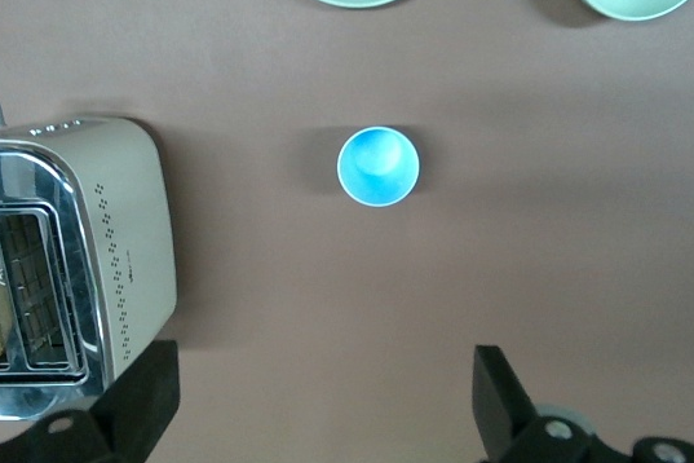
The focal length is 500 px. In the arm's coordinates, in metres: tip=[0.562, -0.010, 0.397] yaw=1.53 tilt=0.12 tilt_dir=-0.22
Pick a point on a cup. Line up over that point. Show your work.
Cup: pixel (378, 163)
Spot straight below the gripper: (356, 164)
Gap right in the picture ≈ 0.023 m
Gap up in the picture ≈ 0.000 m
Picture right, in the arm's axes = (cos(yaw), sin(yaw)) = (cos(1.53), sin(1.53)) = (0.041, 0.999)
Picture up, in the arm's axes = (-sin(yaw), cos(yaw)) = (-0.999, 0.041)
Move = gap right × picture right + gap up × picture up = 0.023 × (0.041, 0.999) + 0.000 × (-0.999, 0.041) = (0.001, 0.023) m
New position = tip + move = (0.562, -0.010) + (0.001, 0.023) = (0.563, 0.013) m
Length of the move = √(0.001² + 0.023²) = 0.023 m
Lined up already (within 0.02 m)? 0.023 ≥ 0.02, so no
